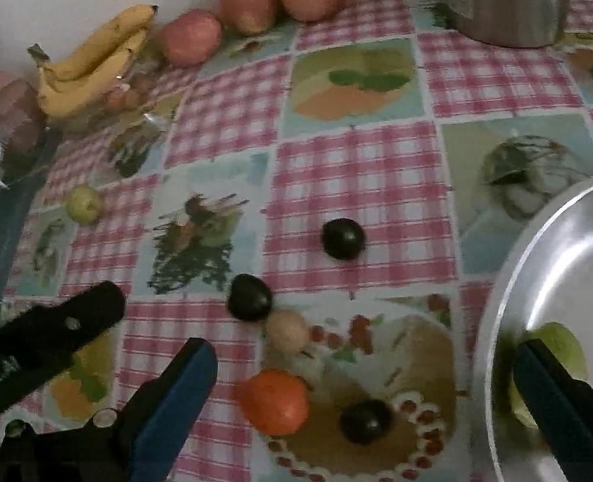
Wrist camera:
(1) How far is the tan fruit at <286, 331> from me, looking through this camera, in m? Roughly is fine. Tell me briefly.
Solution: It's roughly 0.19 m from the lens.
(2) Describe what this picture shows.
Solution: Various fruits and small round items lie on a tablecloth with checks and printed pictures, with a shiny metal bowl at the right and dark gripper parts at the bottom.
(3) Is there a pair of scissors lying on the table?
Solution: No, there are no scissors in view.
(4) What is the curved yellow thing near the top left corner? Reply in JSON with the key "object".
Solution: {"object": "bananas"}
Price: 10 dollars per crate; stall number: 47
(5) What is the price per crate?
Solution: The price is 10 dollars per crate.
